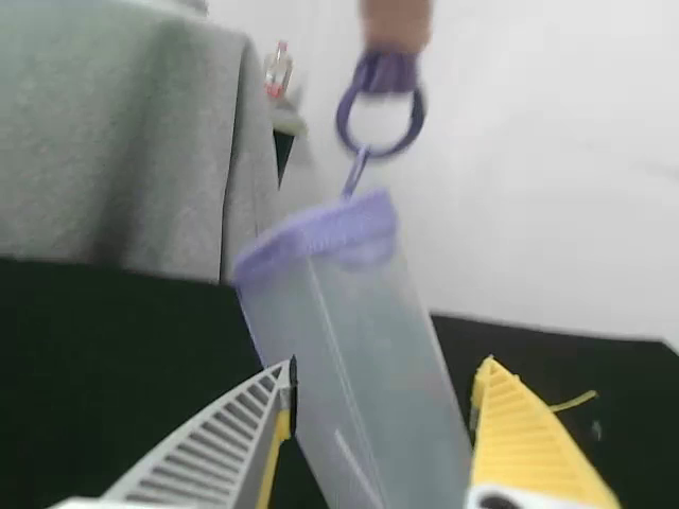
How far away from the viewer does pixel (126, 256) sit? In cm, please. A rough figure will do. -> 55cm.
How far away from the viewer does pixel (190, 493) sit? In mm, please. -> 75mm.
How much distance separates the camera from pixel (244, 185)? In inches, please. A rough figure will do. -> 22in.
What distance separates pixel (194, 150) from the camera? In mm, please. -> 539mm.
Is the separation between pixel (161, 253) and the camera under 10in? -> No.
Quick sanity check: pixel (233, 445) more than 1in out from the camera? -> Yes.
